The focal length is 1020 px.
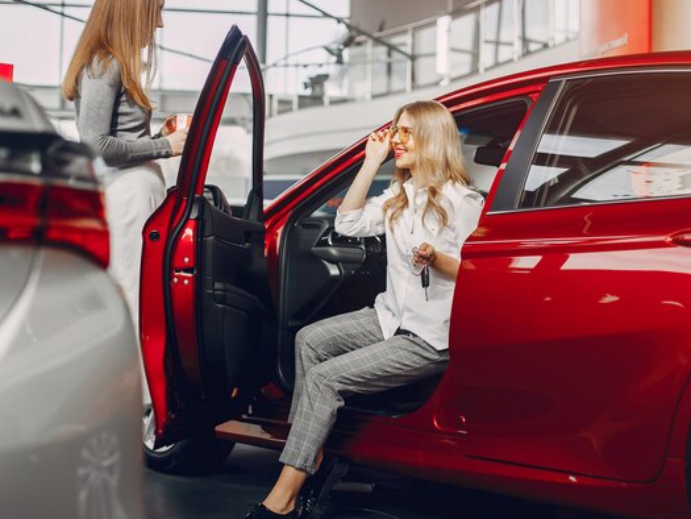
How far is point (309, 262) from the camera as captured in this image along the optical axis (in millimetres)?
3476

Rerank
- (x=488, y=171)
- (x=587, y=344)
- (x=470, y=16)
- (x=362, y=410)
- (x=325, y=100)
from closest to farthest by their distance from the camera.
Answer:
(x=587, y=344) < (x=362, y=410) < (x=488, y=171) < (x=470, y=16) < (x=325, y=100)

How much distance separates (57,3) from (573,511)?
13838 millimetres

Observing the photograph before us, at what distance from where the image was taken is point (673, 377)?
2.30 meters

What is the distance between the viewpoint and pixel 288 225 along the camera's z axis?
3.42 m

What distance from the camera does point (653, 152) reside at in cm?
256

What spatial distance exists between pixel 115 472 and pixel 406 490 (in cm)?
244

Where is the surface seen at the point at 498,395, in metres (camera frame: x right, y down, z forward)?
(0.39, 0.35, 2.60)

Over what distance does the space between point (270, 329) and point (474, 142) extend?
904 millimetres

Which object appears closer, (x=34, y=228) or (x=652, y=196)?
(x=34, y=228)

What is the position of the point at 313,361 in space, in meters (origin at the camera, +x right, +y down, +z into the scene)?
(-0.10, 0.31, 3.12)

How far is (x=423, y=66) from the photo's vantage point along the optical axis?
14841 millimetres

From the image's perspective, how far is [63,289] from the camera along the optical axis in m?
1.19

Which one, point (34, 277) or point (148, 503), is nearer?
point (34, 277)

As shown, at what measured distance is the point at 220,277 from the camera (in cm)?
307

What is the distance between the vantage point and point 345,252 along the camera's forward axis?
3.49 metres

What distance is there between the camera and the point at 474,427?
2.67m

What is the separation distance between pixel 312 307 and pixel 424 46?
1184 cm

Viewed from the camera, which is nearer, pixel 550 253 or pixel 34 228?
pixel 34 228

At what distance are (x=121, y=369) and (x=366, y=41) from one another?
596 inches

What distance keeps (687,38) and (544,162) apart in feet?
12.4

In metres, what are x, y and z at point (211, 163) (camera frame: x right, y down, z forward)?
(-0.39, -0.28, 3.00)

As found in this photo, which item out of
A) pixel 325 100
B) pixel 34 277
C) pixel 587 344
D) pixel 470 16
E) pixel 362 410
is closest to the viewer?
pixel 34 277
